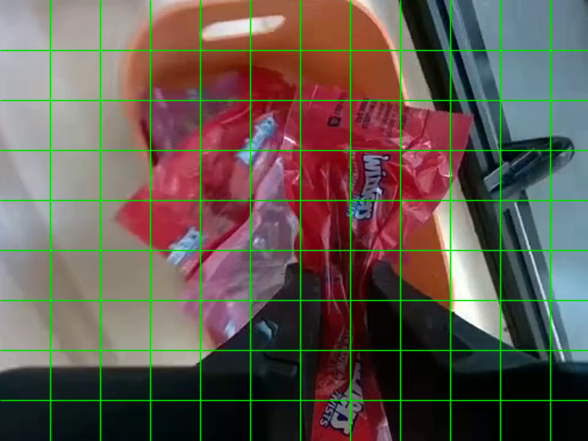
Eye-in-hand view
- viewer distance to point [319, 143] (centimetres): 11
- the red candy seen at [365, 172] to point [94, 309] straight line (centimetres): 13
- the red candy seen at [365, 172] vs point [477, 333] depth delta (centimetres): 4
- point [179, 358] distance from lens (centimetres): 19
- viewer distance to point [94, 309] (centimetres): 17
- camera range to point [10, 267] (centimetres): 16
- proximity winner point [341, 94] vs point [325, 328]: point [325, 328]
